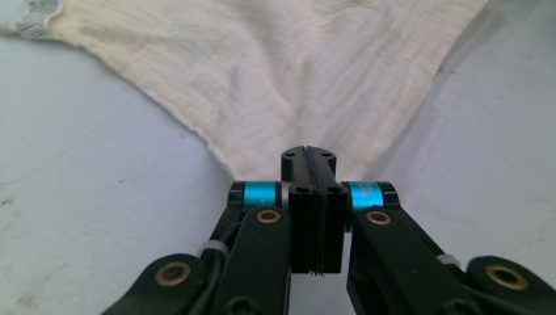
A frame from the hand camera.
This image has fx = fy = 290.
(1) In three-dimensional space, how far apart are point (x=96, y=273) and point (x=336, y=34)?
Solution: approximately 19.4 cm
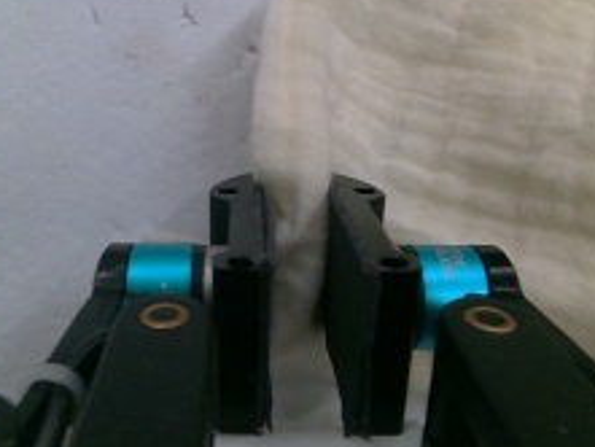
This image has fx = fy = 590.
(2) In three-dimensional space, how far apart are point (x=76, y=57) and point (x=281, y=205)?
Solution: approximately 6.0 cm
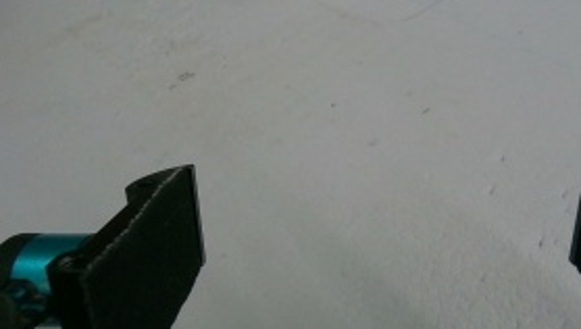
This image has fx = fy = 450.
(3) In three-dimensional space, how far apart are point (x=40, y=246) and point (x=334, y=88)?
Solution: approximately 17.1 cm
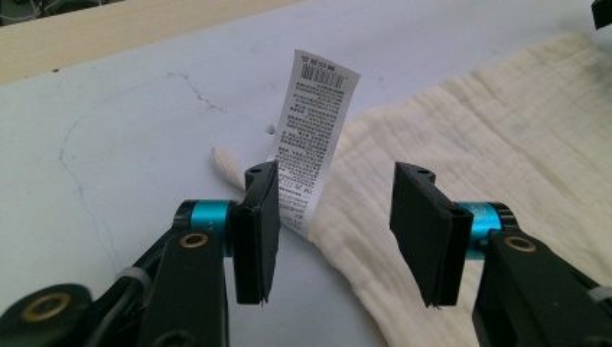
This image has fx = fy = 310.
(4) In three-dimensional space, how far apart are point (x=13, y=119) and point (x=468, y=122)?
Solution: approximately 24.9 cm
